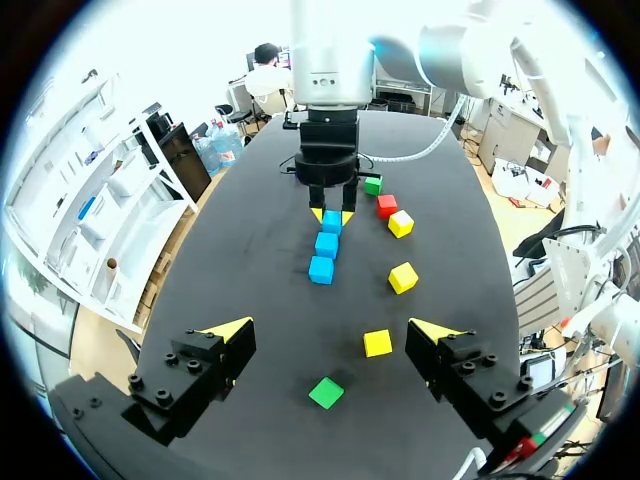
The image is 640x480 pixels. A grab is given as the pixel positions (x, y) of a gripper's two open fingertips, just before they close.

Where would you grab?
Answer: [[313, 379], [343, 403]]

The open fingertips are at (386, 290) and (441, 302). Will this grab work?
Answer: No

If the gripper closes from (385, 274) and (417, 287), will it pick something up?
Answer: Yes

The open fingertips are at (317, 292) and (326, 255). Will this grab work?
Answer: No

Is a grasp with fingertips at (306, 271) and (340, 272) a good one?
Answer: Yes

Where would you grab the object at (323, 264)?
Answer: [[306, 272], [340, 274]]

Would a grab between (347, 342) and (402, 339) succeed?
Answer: Yes

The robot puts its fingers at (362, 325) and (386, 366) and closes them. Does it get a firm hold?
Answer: Yes

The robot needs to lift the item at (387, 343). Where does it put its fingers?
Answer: [[356, 347], [394, 342]]

